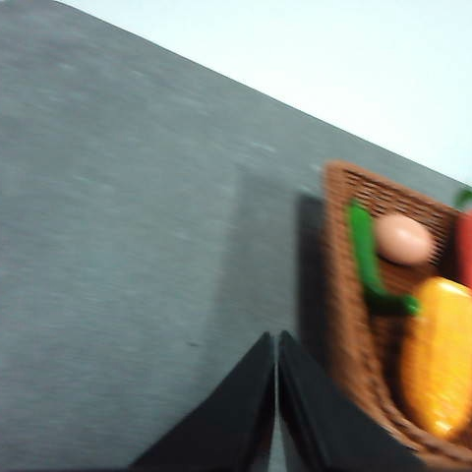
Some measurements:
Suppose two grippers wait at opposite side edges of the image. Which one, right or left, has the shorter reach to the corn?
right
Would you need to subtract from the corn's x-coordinate to reach the centre's x?
yes
If the egg near 404,239 gets picked up only if it is not closer to the camera than the corn, does the egg near 404,239 get picked up?
yes
With pixel rows counted downward from the top edge, which has the smaller row number, the egg near 404,239 or the corn?
the egg
If a banner gradually covered the image from the bottom up, which of the egg near 404,239 or the corn would be hidden first?
the corn
